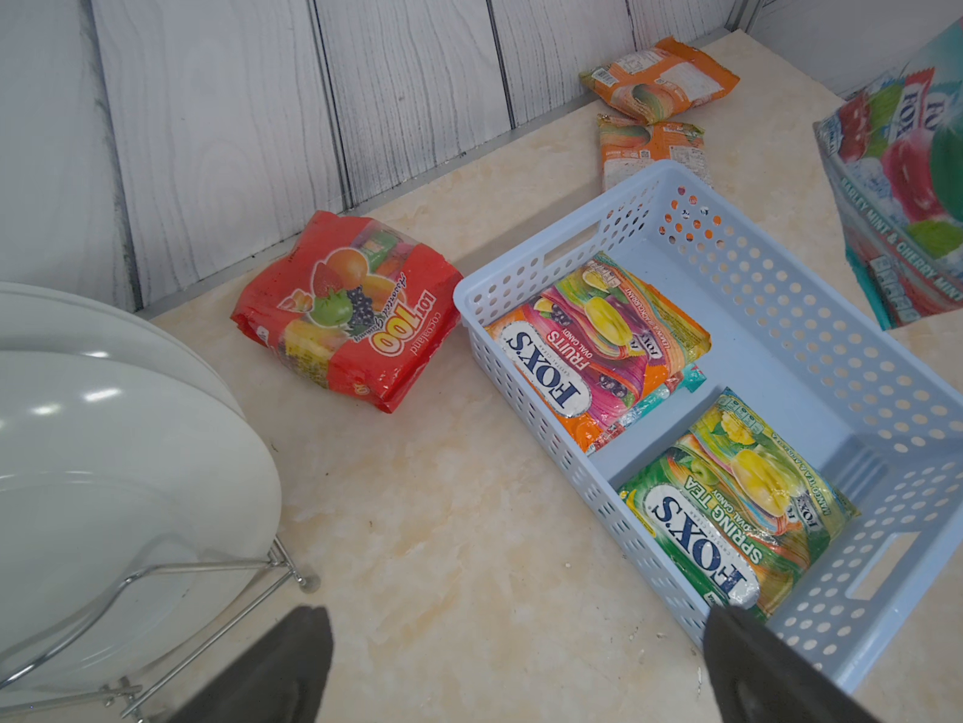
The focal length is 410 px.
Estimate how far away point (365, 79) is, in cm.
38.2
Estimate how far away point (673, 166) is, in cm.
36.5
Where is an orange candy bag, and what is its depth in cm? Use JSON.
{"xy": [651, 84], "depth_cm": 50.3}
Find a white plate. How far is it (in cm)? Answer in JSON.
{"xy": [88, 472], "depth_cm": 17.2}
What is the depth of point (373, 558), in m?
0.305
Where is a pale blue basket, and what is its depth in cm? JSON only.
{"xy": [918, 457], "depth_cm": 32.5}
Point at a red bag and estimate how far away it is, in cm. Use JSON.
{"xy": [351, 307], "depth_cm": 33.6}
